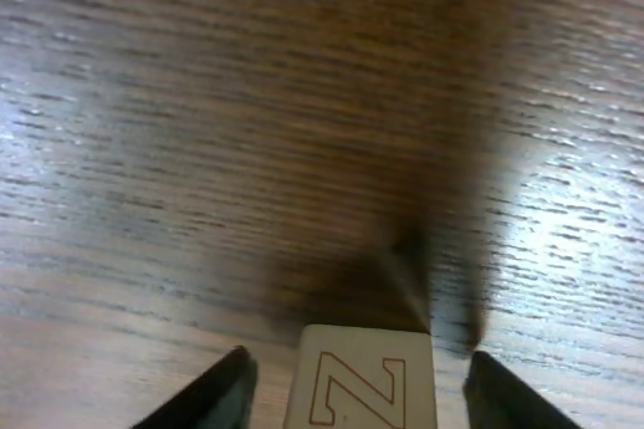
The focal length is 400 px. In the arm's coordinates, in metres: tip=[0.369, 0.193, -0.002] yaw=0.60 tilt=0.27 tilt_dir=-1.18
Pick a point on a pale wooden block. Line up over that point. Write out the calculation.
Pale wooden block: pixel (362, 397)
Going straight down, the gripper lands at: (359, 348)
Gap right in the picture ≈ 0.002 m
Gap up in the picture ≈ 0.012 m, ignoring height (the point only appears below the landing spot because of the viewpoint)
Picture right, in the arm's axes = (cos(yaw), sin(yaw)) = (cos(0.60), sin(0.60)) = (0.825, 0.565)
Picture up, in the arm's axes = (-sin(yaw), cos(yaw)) = (-0.565, 0.825)
Move = gap right * picture right + gap up * picture up = 0.002 * (0.825, 0.565) + 0.012 * (-0.565, 0.825) = (-0.005, 0.011) m
New position = tip + move = (0.369, 0.193) + (-0.005, 0.011) = (0.364, 0.204) m
Distance to move = sqrt((-0.005)^2 + 0.011^2) = 0.012 m
Lined up already (within 0.02 m)? 0.012 < 0.02, so yes
